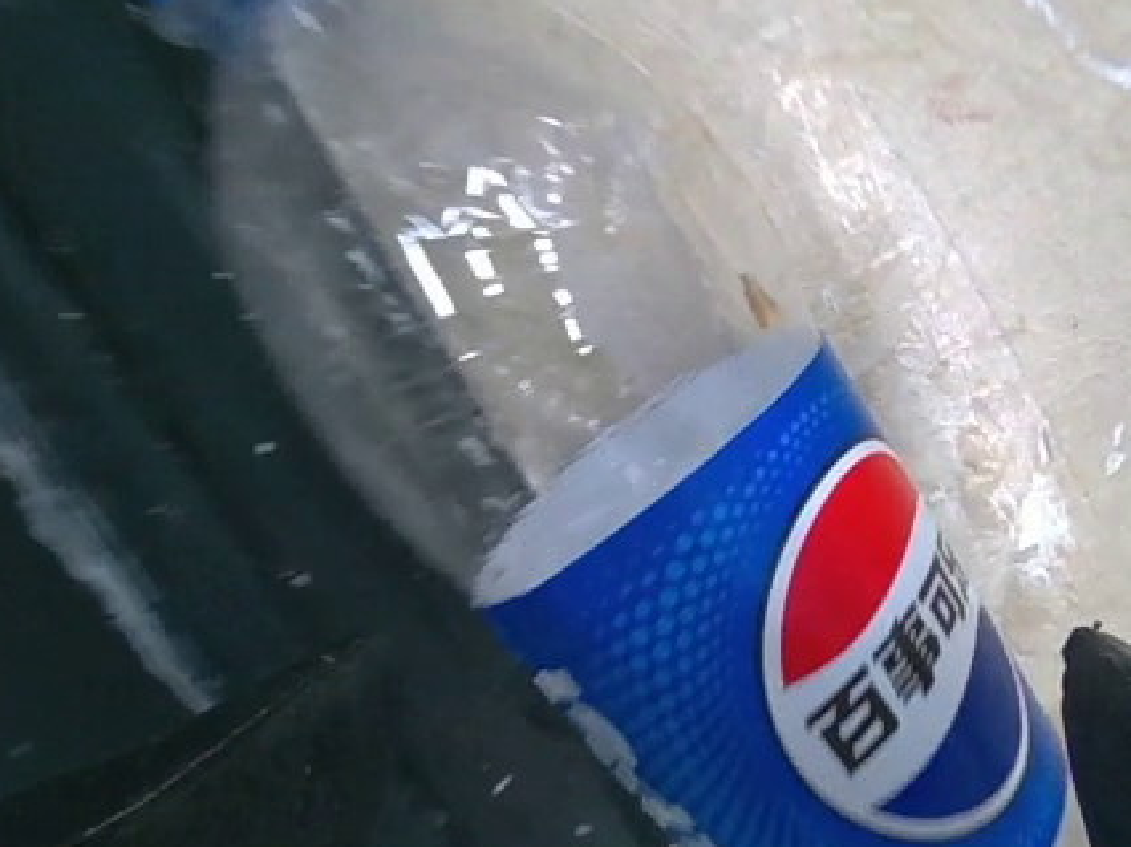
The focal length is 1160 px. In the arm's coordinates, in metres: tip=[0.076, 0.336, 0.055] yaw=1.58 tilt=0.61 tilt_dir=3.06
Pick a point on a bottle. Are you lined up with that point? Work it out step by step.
Bottle: pixel (503, 250)
Going straight down, the gripper lands at: (723, 724)
Error right in the image ~ -0.030 m
Error up in the image ~ 0.060 m
Image right, in the arm's axes = (cos(yaw), sin(yaw)) = (cos(1.58), sin(1.58)) = (-0.009, 1.000)
Image up, in the arm's axes = (-sin(yaw), cos(yaw)) = (-1.000, -0.009)
Move = error right * image right + error up * image up = -0.030 * (-0.009, 1.000) + 0.060 * (-1.000, -0.009) = (-0.060, -0.031) m
New position = tip + move = (0.076, 0.336) + (-0.060, -0.031) = (0.016, 0.305) m
Length of the move = sqrt((-0.060)**2 + (-0.031)**2) = 0.068 m
Lined up (within 0.02 m)? 0.068 >= 0.02, so no
